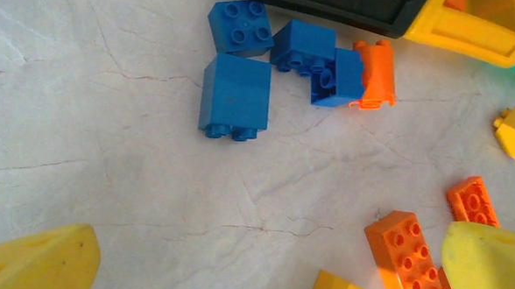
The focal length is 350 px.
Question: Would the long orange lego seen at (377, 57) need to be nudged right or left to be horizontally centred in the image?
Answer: left

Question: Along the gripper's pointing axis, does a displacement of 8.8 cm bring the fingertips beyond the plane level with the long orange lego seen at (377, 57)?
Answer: no

